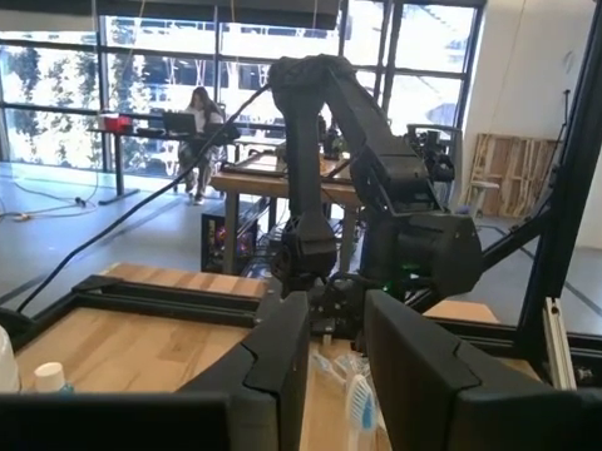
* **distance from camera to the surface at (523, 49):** 369 centimetres.
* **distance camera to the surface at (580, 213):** 54 centimetres.
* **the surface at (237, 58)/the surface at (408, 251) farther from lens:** The surface at (237, 58).
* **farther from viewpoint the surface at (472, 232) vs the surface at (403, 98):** The surface at (403, 98).
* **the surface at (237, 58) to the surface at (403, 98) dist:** 170 centimetres.
